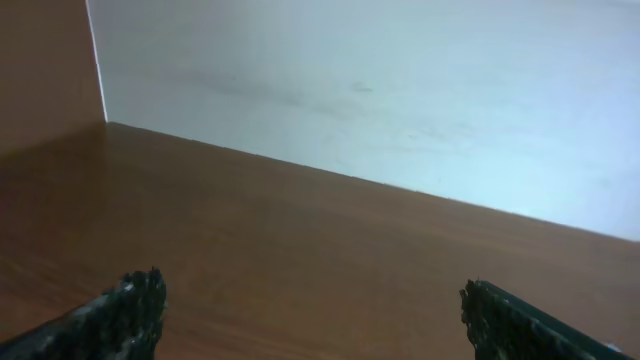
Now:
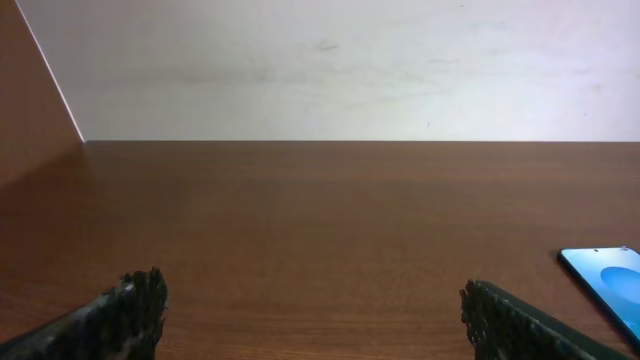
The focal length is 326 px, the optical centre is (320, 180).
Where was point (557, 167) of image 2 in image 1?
[555, 250]
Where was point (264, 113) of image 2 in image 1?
[287, 135]
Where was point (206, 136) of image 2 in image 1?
[226, 143]
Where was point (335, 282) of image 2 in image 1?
[327, 319]
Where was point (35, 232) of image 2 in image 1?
[46, 202]
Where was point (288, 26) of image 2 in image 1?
[329, 61]
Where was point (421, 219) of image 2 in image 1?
[419, 273]
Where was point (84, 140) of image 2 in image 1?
[107, 120]
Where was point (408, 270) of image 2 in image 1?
[399, 322]
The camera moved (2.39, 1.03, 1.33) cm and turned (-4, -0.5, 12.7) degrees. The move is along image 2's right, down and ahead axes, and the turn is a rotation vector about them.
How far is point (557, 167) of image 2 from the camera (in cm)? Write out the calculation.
Match in image 1: (555, 250)
Lens distortion: small
Corrected for the turn = (555, 250) rotated by (4, 0.5, -12.7) degrees = (565, 174)
Parallax in x = 565 - 557 = 8 px, too small to triangulate
Depth by eye ~ 51.0 cm
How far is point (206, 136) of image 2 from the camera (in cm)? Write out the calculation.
Match in image 1: (226, 143)
Lens distortion: small
Corrected for the turn = (226, 143) rotated by (4, 0.5, -12.7) degrees = (220, 142)
Parallax in x = 220 - 206 = 14 px
Pixels from centre = 220 - 320 = -100 px
Depth = (focal length * move right - pixels from centre * move ahead) / parallax = (326 * 2.39 - (-100) * 1.33) / 14 = (779.14 - (-133)) / 14 = 912.14 / 14 = 65.2 cm
